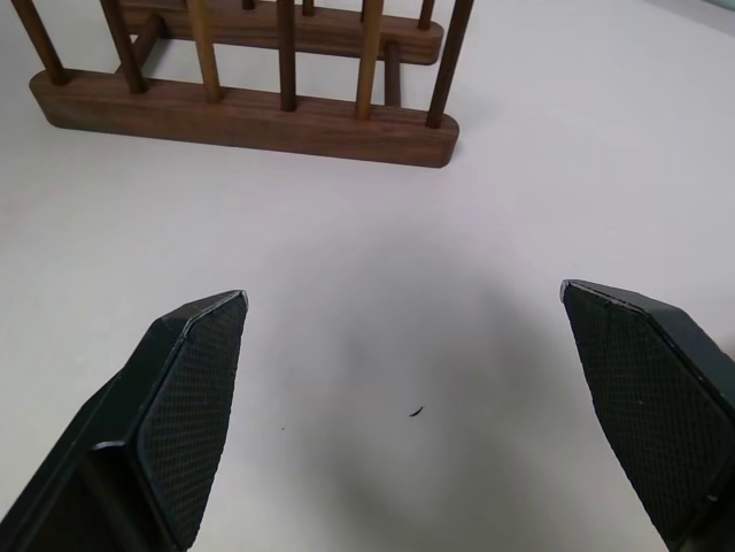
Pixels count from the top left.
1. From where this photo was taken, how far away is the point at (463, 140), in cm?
23.7 cm
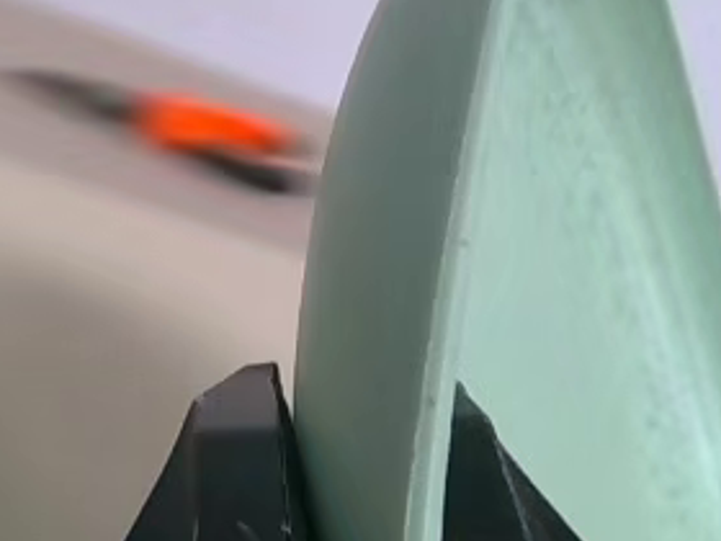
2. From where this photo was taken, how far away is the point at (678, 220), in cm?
22.3 cm
